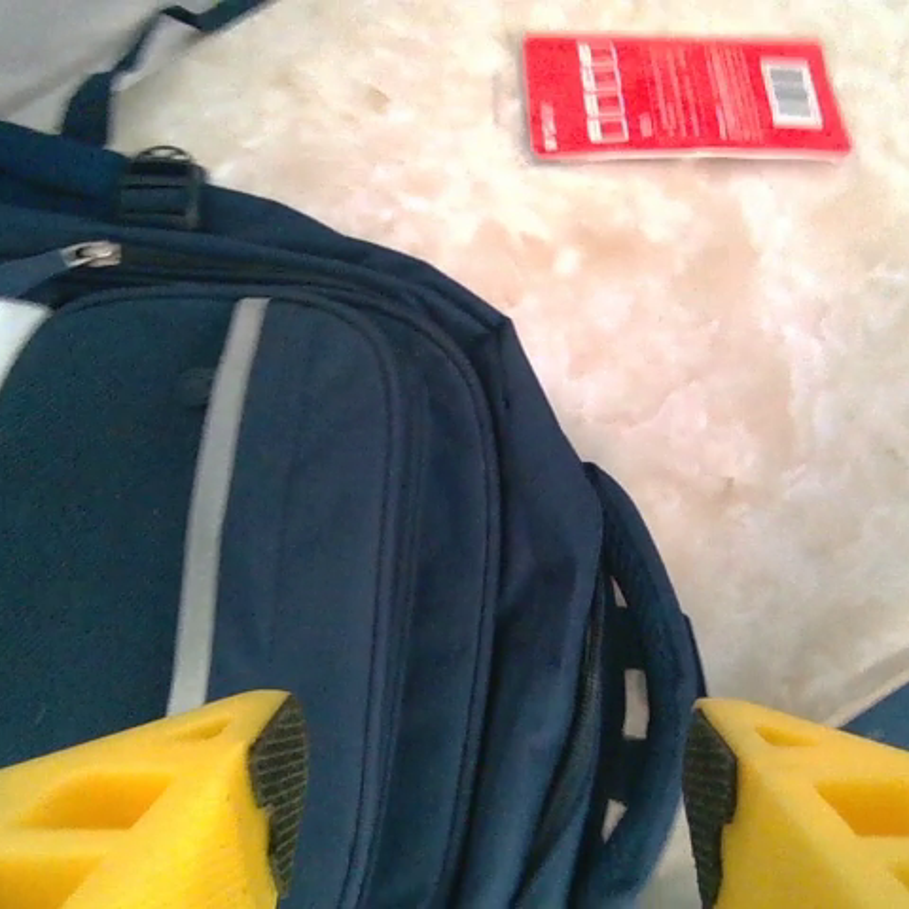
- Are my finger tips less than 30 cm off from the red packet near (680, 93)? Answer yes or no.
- no
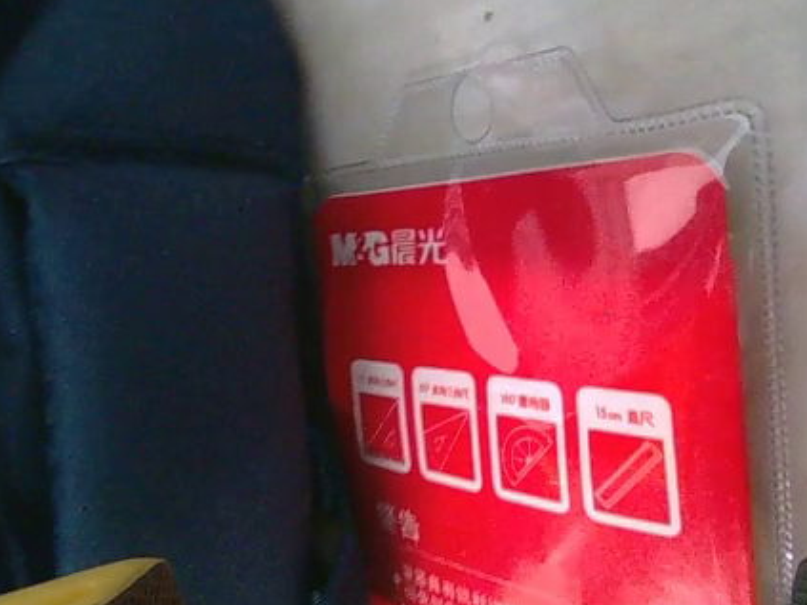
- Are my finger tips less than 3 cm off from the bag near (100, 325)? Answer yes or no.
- no
